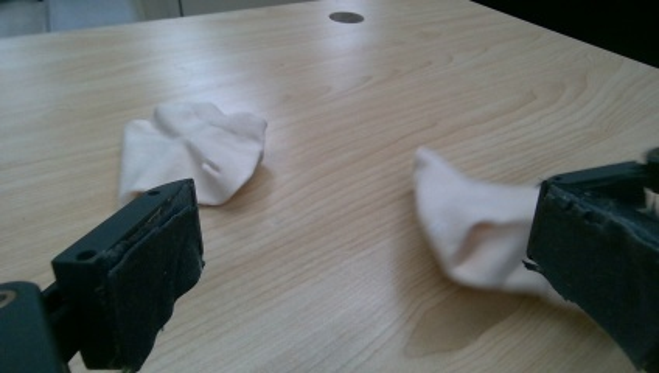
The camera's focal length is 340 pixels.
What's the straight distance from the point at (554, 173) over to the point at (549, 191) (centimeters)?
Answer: It's about 19.9 centimeters.
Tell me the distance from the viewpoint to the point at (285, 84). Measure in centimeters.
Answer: 31.8 centimeters from the camera.
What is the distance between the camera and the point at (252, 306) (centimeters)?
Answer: Close to 15.9 centimeters.
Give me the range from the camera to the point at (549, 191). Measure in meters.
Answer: That's 0.081 meters.
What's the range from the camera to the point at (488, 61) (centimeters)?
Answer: 39.0 centimeters or so.
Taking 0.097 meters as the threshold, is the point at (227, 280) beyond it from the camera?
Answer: yes
